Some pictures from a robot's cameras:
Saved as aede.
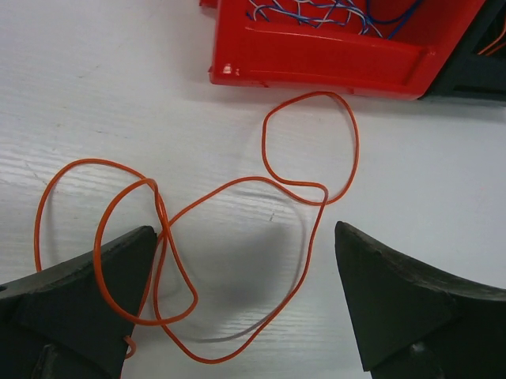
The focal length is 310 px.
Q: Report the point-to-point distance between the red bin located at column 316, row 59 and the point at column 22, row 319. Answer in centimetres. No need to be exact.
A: 15 cm.
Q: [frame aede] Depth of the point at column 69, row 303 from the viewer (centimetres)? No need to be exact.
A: 8 cm.
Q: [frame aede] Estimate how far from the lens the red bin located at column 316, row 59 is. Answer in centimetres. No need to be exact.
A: 15 cm.
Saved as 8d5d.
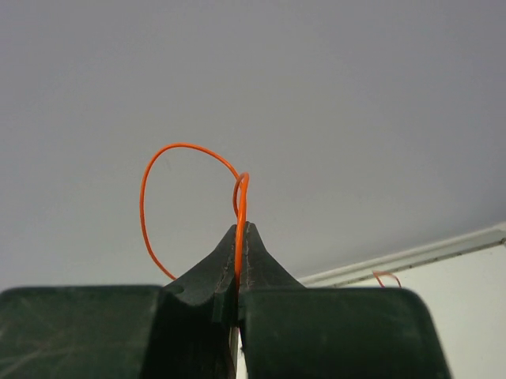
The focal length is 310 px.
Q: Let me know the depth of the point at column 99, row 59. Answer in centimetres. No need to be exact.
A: 30 cm.
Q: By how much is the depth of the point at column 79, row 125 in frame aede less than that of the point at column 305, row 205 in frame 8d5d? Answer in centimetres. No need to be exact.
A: 32 cm.
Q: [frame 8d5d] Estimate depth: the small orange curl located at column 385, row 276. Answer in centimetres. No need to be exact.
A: 55 cm.
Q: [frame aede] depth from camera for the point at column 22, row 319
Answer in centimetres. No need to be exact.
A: 7 cm.
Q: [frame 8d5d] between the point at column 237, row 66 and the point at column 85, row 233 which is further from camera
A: The point at column 85, row 233.
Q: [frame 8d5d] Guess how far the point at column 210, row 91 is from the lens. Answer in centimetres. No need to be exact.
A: 34 cm.
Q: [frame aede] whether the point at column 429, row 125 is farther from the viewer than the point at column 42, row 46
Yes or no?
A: Yes.
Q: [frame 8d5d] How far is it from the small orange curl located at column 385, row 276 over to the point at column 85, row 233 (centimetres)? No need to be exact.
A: 50 cm.
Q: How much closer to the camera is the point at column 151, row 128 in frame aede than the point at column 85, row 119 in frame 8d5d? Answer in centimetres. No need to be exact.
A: 19 cm.
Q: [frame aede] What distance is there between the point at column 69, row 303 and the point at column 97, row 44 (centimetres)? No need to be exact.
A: 13 cm.
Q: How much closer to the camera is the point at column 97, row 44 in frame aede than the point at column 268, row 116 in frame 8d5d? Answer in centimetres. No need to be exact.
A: 21 cm.
